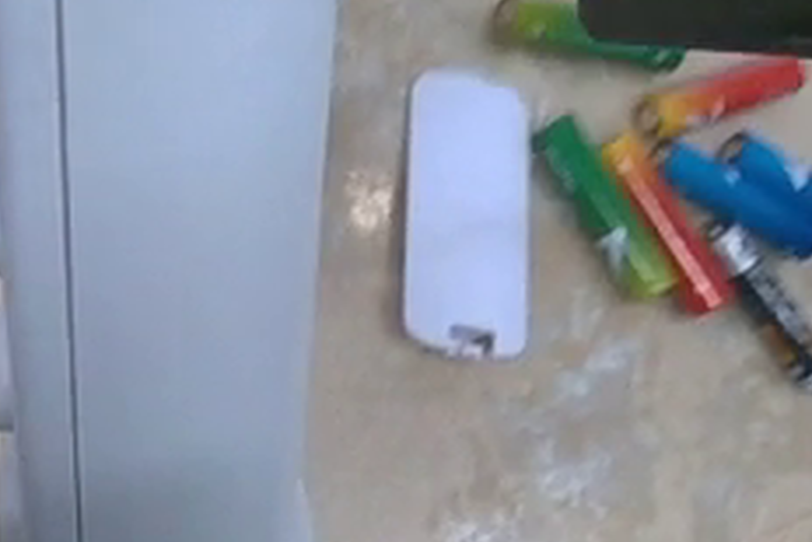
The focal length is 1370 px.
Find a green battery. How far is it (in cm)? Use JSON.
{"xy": [631, 250], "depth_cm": 28.8}
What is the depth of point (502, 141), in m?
0.29
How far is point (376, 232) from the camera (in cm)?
27.8
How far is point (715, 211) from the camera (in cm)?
30.1
